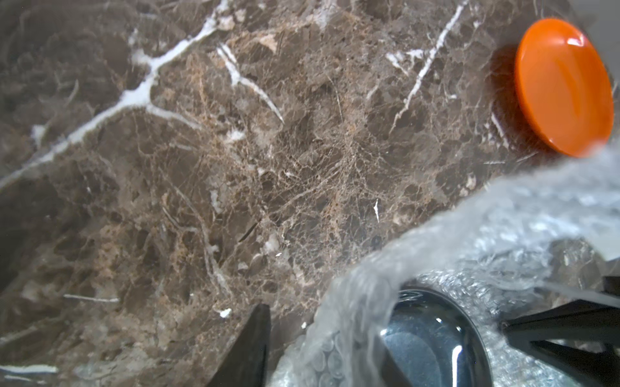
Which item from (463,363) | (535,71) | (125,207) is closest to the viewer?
(125,207)

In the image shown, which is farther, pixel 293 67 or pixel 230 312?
pixel 293 67

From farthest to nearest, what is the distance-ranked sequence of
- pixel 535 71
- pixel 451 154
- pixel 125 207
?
pixel 535 71, pixel 451 154, pixel 125 207

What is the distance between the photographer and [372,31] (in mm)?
204

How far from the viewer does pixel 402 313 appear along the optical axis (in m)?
0.17

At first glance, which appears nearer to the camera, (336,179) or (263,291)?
(263,291)

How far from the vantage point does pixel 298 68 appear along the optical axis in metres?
0.18

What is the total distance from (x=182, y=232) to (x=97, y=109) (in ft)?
0.30

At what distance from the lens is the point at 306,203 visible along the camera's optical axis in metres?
0.17

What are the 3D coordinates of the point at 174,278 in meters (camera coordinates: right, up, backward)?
(-0.087, -0.052, -0.142)

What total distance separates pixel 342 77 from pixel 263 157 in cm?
9.7

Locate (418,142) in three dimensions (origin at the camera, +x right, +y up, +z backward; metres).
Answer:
(0.104, 0.044, -0.203)

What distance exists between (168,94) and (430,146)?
0.22 metres

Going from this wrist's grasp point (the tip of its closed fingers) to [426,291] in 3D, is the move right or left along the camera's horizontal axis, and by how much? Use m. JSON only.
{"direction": "right", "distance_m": 0.094}

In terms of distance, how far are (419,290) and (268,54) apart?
0.21 meters

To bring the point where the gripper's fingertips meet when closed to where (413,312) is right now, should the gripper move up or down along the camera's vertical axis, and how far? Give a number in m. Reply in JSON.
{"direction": "down", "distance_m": 0.037}

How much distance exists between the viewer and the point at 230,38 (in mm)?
169

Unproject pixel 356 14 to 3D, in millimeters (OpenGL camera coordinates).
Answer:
(46, 156, -202)

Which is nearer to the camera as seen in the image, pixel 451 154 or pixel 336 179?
pixel 336 179

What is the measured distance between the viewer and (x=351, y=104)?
18.9cm

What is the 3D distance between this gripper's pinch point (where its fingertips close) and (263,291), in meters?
0.07

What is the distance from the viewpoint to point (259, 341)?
7.7 centimetres

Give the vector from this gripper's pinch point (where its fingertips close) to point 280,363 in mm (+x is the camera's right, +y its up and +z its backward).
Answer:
(-19, -62, -57)

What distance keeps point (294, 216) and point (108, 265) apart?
12.0 cm

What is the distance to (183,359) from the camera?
0.453 ft

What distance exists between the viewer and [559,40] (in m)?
0.25

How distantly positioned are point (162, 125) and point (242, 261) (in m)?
0.10
